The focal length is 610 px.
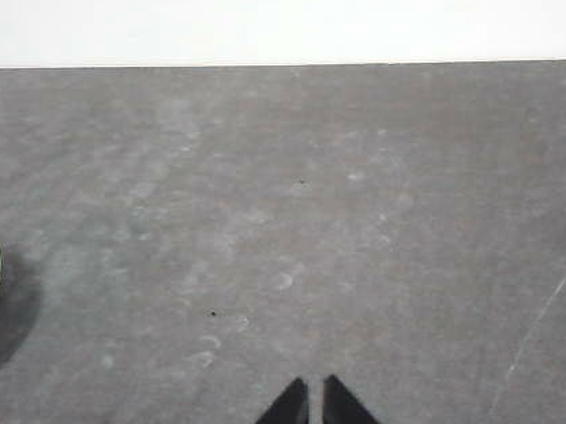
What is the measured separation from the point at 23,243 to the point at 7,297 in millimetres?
61

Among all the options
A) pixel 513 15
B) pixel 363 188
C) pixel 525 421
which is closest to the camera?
pixel 525 421

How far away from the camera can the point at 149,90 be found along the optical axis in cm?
67.8

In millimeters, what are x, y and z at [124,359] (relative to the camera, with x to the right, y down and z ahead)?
(-79, 74, 308)

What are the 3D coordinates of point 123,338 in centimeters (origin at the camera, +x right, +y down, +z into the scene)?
(-8.3, 6.6, 32.2)

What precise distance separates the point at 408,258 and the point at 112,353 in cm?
17.6

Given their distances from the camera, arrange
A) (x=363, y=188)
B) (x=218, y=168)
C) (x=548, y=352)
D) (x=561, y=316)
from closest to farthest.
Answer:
1. (x=548, y=352)
2. (x=561, y=316)
3. (x=363, y=188)
4. (x=218, y=168)

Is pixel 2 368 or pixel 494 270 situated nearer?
pixel 2 368

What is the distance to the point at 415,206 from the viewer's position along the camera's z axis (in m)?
0.420

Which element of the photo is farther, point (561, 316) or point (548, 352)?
point (561, 316)

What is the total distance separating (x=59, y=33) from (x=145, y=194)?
374mm

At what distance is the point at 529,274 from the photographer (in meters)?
0.342

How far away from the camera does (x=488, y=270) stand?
0.349 meters

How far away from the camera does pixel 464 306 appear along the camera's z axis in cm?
32.3

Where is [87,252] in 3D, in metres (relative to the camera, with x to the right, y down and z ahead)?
(-0.124, 0.026, 0.399)

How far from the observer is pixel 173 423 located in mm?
269

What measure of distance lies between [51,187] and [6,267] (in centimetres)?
11.0

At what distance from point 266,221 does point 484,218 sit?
0.145m

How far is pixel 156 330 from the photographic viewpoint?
32.5 cm

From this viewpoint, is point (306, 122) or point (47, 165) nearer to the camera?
point (47, 165)

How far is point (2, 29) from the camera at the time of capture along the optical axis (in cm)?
75.4

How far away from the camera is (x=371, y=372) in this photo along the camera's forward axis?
285 millimetres

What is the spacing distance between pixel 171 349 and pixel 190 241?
103 mm
